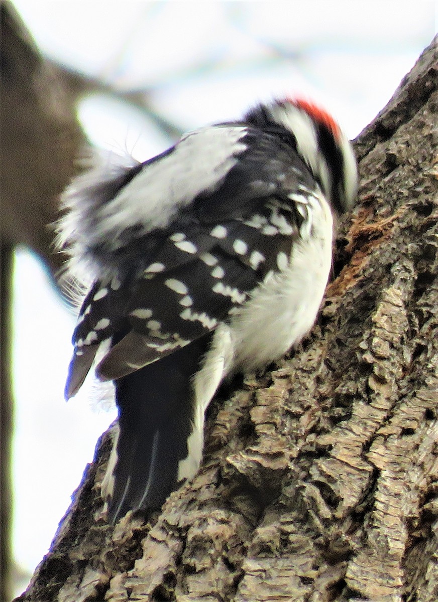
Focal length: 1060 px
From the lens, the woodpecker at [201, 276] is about 12 inches away.
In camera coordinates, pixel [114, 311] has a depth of 12 inches.
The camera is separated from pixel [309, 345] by 13 inches.
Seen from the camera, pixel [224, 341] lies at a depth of 13 inches.
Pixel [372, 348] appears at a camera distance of 12 inches.
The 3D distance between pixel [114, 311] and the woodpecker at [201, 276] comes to 1 inch.
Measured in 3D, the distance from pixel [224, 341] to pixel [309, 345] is 1 inch.
